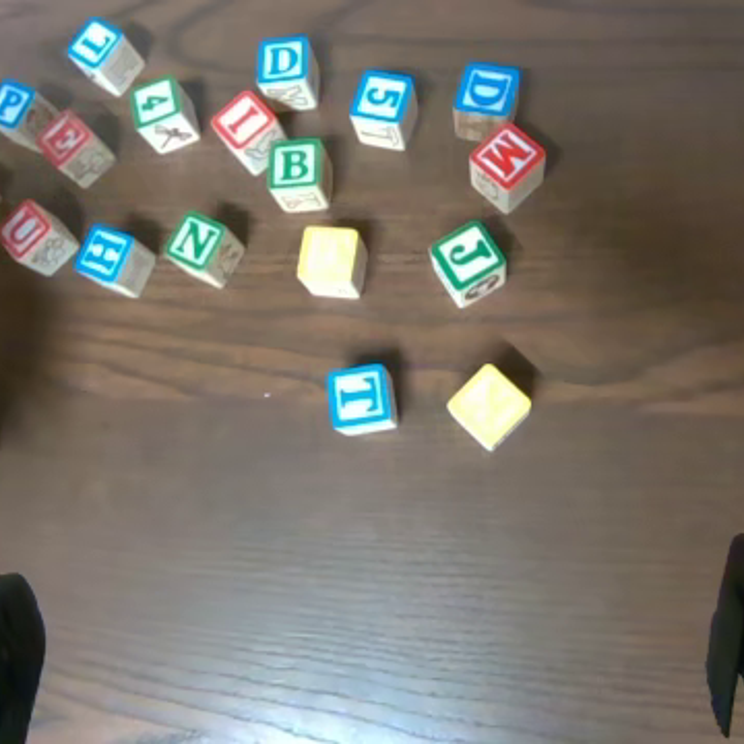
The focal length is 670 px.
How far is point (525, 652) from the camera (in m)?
0.330
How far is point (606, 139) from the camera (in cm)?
37.7
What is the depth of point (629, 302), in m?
0.356
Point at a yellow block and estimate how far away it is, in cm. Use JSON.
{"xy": [490, 406], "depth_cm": 32.8}
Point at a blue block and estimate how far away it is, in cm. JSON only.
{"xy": [364, 397], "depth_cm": 34.1}
